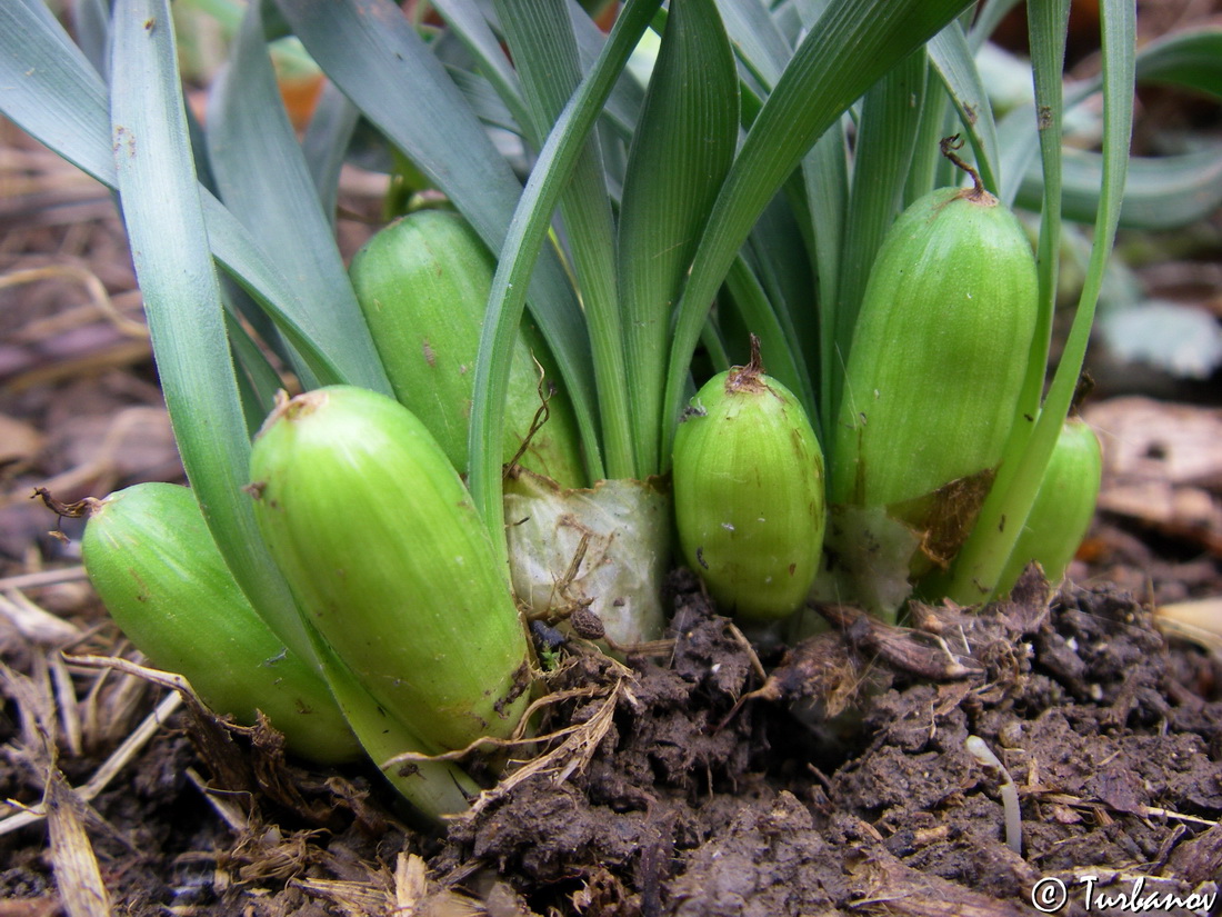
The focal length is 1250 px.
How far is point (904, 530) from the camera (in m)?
0.118
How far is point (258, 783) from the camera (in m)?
0.113
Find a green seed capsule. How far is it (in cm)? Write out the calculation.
Position in the image: (392, 561)
Edge pixels: (294, 398), (492, 735)
Span in pixels = √((492 - 294)² + (735 - 398)²) = 391 px
Physical span ≈ 3.0 cm
Distance from the camera = focal length × physical span / span in pixels = 1250 × 3.0 / 391 = 9.6 cm
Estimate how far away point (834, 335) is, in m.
0.124
